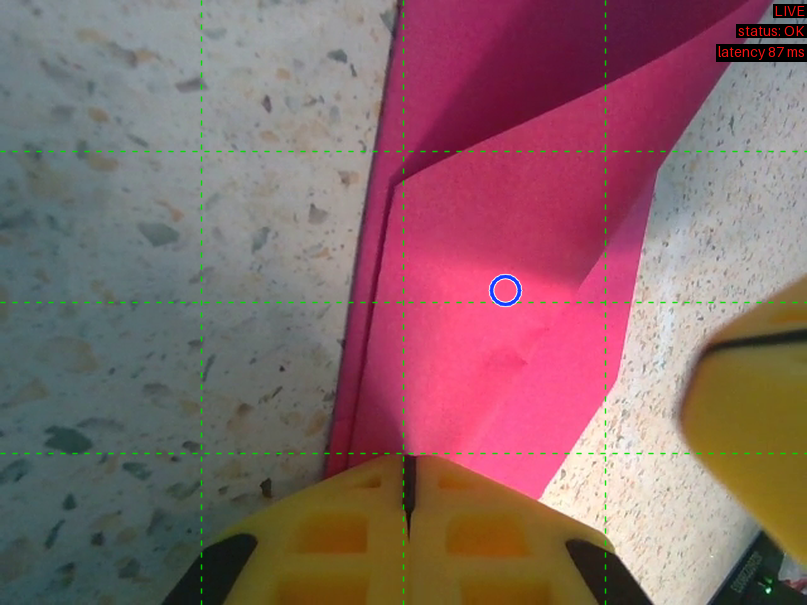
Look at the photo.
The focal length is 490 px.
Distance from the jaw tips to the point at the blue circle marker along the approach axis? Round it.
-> 2 centimeters
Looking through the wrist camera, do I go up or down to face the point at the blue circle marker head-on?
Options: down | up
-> up
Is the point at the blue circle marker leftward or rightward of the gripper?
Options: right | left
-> right
